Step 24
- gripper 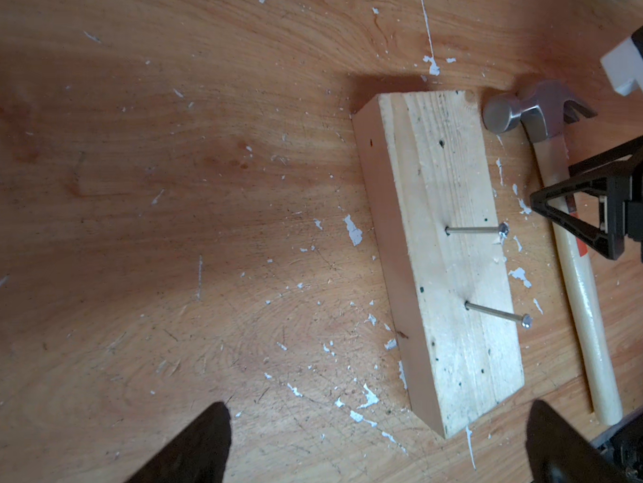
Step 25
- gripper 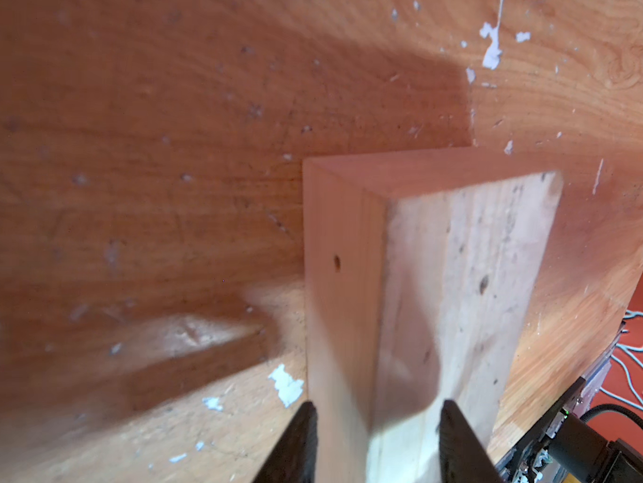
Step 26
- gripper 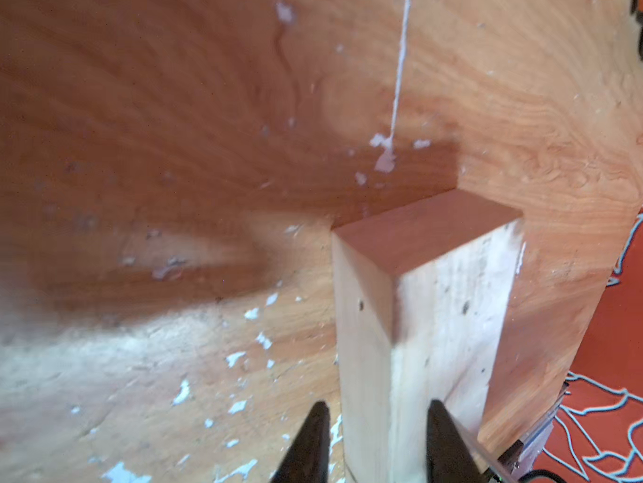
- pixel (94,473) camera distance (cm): 11.3
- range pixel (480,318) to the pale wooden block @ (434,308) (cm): 4.2
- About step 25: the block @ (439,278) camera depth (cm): 7.8
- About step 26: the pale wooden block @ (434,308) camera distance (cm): 11.0
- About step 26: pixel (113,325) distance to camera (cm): 10.0
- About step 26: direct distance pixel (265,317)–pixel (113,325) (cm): 4.4
